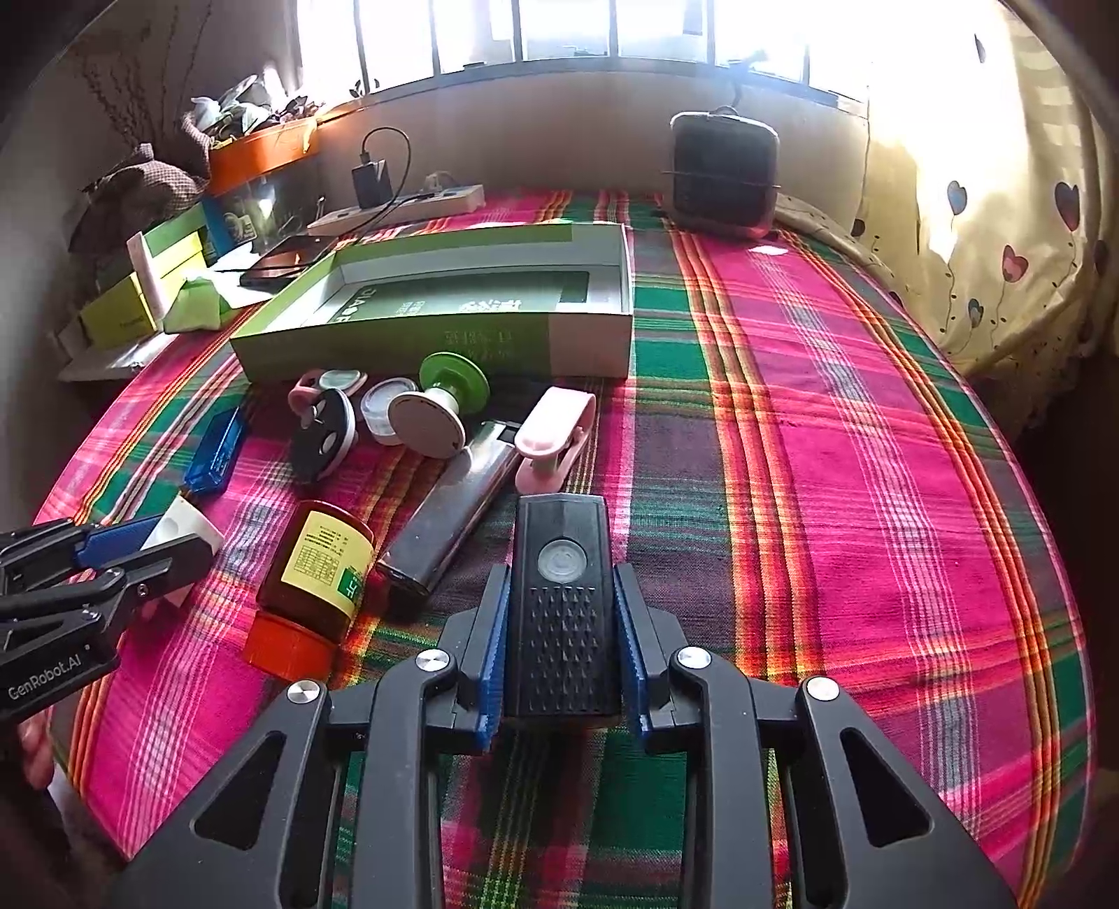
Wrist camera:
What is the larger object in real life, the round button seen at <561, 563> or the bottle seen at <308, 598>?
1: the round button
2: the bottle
2: the bottle

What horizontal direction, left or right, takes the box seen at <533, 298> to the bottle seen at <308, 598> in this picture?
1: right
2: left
2: left

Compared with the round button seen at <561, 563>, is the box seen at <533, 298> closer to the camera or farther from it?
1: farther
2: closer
1: farther

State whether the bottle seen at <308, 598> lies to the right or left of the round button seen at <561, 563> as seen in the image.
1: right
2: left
2: left

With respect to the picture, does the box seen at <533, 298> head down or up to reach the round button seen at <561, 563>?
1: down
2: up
1: down

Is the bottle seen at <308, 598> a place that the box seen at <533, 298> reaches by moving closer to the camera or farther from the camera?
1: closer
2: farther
1: closer

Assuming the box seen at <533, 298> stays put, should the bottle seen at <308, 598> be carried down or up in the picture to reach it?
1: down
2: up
2: up

